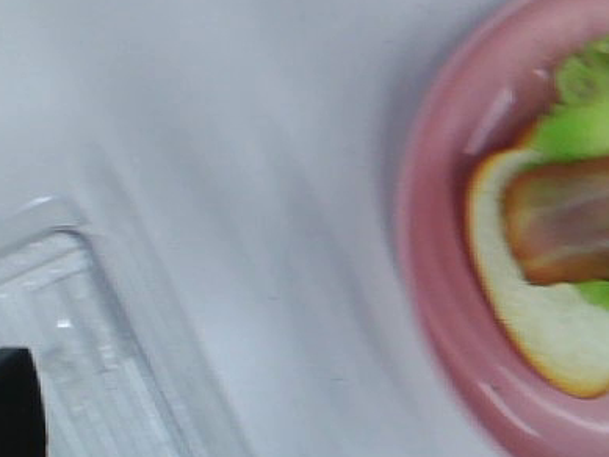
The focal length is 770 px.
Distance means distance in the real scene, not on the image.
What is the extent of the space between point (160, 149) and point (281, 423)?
11.7 centimetres

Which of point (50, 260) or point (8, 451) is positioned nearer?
point (8, 451)

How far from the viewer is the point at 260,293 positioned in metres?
0.307

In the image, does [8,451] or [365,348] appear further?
[365,348]

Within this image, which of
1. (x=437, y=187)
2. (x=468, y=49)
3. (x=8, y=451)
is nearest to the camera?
(x=8, y=451)

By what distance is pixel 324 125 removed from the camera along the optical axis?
306 millimetres

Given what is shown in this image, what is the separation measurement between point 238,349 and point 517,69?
15.5 cm

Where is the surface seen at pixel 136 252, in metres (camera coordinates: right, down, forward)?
(-0.065, 0.009, 0.306)

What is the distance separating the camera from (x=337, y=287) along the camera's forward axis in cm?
30.7

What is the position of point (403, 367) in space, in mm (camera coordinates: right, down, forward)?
(39, 55, 309)

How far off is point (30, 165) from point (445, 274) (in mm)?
165

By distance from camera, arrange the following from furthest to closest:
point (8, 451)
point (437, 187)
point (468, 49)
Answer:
point (437, 187), point (468, 49), point (8, 451)

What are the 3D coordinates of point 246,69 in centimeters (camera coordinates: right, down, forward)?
(-2.3, -6.3, 30.5)

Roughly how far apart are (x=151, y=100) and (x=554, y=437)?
20.5 centimetres

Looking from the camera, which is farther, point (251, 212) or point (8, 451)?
point (251, 212)

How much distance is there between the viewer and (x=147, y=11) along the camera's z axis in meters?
0.303

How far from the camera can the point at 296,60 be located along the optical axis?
305 millimetres

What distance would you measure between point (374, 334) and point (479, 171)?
3.06 inches

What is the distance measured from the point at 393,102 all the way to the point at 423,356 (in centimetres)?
10.2

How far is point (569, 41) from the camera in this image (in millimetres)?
300

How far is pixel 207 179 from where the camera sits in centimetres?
30.5

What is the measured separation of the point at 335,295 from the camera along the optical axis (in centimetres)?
30.8

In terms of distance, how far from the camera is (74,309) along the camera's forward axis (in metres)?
0.305
